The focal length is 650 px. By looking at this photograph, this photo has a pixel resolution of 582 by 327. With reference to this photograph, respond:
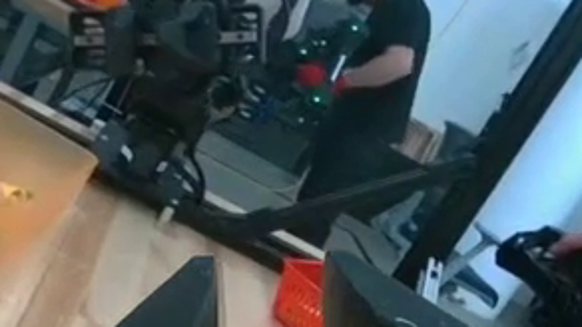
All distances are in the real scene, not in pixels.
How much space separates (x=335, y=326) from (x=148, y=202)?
0.673m

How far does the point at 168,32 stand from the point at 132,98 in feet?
0.622

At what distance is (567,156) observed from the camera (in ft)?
14.279

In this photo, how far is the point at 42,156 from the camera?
588mm

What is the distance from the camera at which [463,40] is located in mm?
4864

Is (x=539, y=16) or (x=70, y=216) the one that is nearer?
(x=70, y=216)

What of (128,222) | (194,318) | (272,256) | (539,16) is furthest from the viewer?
(539,16)

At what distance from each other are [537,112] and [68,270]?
1.825 ft

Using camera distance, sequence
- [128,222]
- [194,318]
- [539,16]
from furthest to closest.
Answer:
1. [539,16]
2. [128,222]
3. [194,318]

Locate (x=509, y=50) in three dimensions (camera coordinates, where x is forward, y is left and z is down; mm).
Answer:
(4848, -1550, -809)

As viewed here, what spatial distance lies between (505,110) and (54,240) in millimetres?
532

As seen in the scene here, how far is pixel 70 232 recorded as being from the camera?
0.565m

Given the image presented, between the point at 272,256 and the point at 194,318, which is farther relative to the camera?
the point at 272,256

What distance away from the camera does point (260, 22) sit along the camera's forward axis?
1.964 feet

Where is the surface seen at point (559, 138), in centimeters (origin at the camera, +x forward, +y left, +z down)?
(440.3, -172.0, -16.0)

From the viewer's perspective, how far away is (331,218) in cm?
79.2

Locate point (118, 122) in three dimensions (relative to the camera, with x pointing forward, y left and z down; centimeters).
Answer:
(75.8, 20.8, -4.9)

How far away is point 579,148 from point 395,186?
392.2cm

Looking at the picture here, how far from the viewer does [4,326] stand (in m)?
0.395

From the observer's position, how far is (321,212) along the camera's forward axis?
2.582 ft

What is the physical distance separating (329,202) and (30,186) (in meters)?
0.350

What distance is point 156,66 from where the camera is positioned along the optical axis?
1.966 feet

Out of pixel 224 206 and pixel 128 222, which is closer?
pixel 128 222
